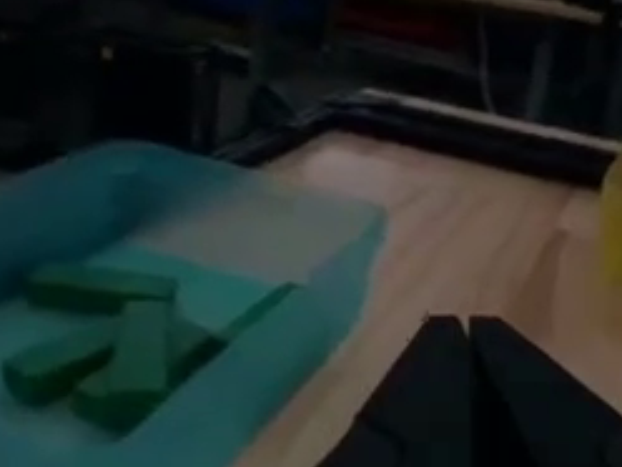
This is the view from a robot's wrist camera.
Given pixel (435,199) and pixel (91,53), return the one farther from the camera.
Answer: pixel (91,53)
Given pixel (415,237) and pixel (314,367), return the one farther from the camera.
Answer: pixel (415,237)
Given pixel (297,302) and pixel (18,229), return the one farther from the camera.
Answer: pixel (18,229)
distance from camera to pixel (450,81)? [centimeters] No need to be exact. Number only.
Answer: 420
